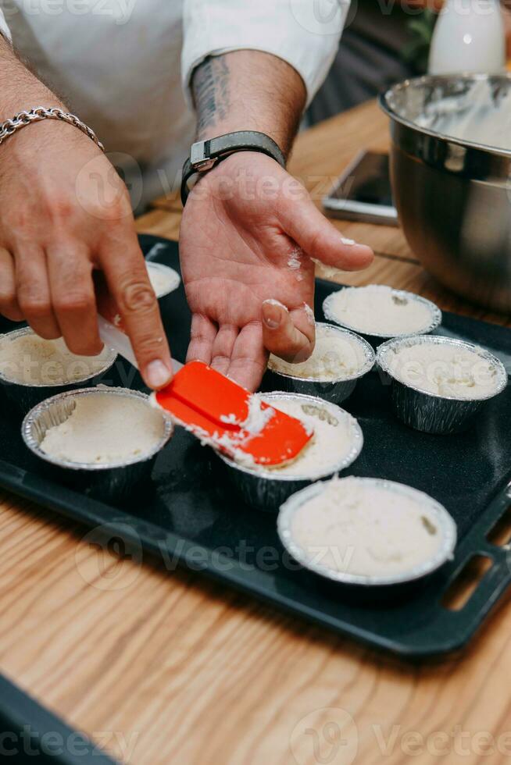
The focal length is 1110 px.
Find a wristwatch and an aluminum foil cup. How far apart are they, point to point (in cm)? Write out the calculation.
Wristwatch: pixel (224, 151), depth ≈ 67.9 cm
Aluminum foil cup: pixel (369, 579), depth ≈ 46.5 cm
Offset in the image plane ≈ 23.5 cm
Depth offset = 67.9 - 46.5 = 21.4 cm
Straight-line distance = √(offset in the image plane² + depth offset²) = √(23.5² + 21.4²) = 31.8 cm
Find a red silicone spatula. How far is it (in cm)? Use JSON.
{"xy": [212, 401], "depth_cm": 55.2}
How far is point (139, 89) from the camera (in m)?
0.861
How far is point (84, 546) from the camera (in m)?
0.521
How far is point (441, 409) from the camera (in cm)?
59.6
